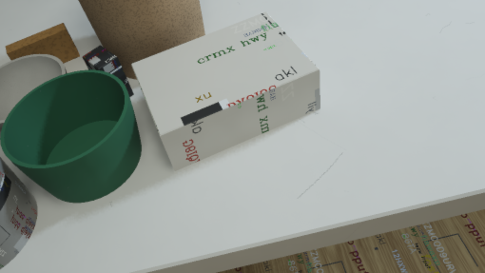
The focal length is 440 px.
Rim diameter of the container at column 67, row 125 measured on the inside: 4.0 inches
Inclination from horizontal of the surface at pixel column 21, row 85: 58 deg
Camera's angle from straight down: 40 deg
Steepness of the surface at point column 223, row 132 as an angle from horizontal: 90 deg
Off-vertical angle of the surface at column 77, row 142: 90 deg
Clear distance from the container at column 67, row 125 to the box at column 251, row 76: 0.5 inches
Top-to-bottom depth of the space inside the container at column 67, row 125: 2.2 inches
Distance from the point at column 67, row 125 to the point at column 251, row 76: 7.3 inches
